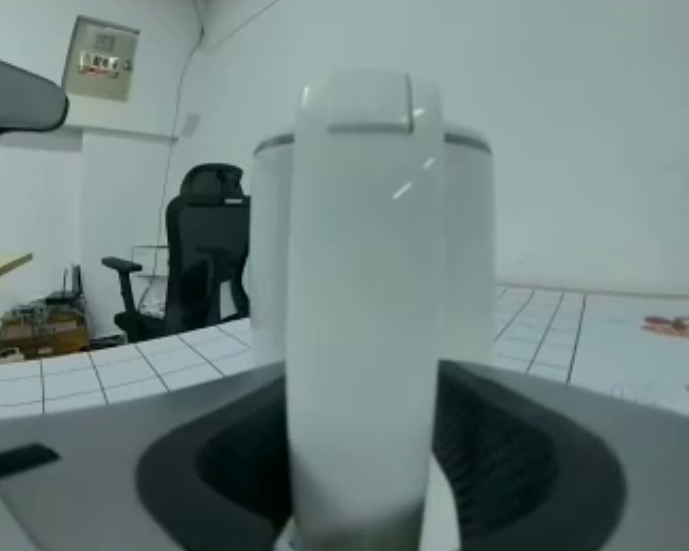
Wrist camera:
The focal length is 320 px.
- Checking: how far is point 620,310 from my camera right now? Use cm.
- 49.7 cm
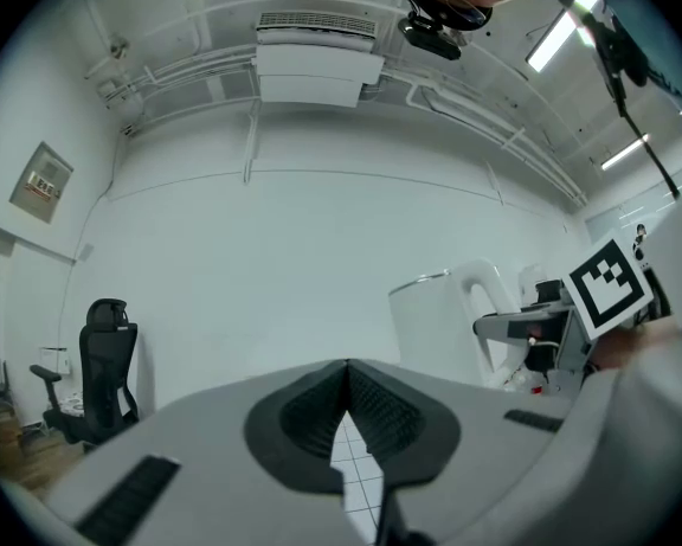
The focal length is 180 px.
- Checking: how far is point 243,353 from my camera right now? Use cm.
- 84.5 cm
